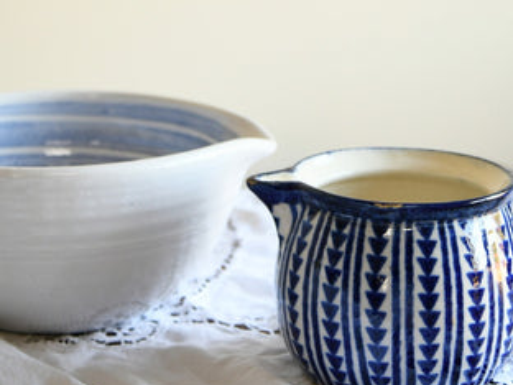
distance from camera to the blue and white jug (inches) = 23.9
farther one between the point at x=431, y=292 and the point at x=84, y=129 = point at x=84, y=129
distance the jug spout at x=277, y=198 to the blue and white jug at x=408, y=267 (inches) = 2.7
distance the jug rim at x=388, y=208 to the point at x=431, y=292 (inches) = 1.5
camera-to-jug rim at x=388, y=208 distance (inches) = 23.9
